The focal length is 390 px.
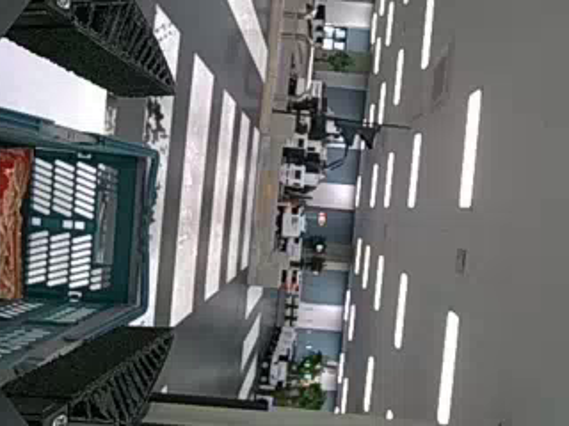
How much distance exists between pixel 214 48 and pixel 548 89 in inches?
111.60

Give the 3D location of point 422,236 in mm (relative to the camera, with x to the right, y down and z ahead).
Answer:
(2072, 363, 5627)

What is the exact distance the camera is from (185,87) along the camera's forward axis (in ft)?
9.963

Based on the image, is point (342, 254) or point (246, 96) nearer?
point (246, 96)

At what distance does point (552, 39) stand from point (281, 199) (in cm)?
753.9

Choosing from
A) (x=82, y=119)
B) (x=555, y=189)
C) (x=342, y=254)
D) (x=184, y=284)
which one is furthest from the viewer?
(x=342, y=254)

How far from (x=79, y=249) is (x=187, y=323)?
337.4cm

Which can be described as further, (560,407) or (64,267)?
(560,407)

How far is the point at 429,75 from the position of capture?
238.34 inches

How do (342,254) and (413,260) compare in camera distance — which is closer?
(413,260)

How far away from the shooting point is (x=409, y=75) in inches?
293.07

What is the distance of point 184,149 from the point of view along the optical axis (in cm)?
313.8

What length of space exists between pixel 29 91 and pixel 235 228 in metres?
3.879

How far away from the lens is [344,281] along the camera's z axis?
1496.7 centimetres

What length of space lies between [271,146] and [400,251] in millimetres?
3084

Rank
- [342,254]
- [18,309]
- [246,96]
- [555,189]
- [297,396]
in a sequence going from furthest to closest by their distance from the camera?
[342,254] > [297,396] > [246,96] > [555,189] > [18,309]

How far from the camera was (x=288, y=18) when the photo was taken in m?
6.692

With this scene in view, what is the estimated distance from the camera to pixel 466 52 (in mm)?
4484

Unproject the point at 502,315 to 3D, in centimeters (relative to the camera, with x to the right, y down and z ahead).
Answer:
(179.4, 84.6, 301.3)

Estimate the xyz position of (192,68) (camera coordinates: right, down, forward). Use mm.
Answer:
(-720, -1155, 3134)

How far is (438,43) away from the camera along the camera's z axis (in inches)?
227.22

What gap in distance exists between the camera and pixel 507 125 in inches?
128.48

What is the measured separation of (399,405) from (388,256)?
2.979 m
